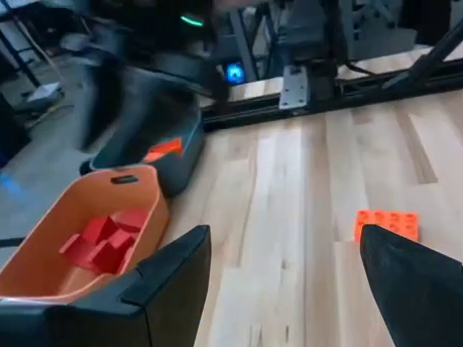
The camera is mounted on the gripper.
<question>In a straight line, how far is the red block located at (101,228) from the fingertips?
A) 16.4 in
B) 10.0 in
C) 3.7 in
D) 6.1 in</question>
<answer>A</answer>
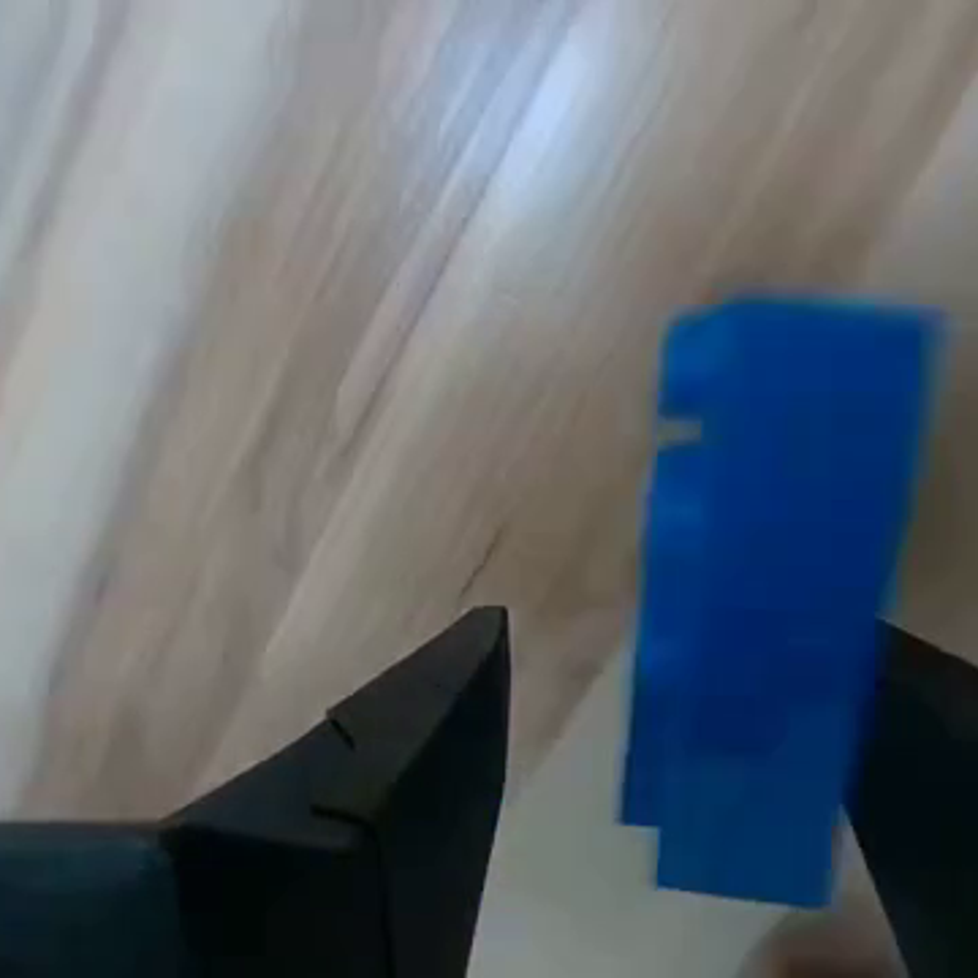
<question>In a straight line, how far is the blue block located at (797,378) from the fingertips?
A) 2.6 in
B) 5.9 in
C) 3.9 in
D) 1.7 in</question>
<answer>D</answer>
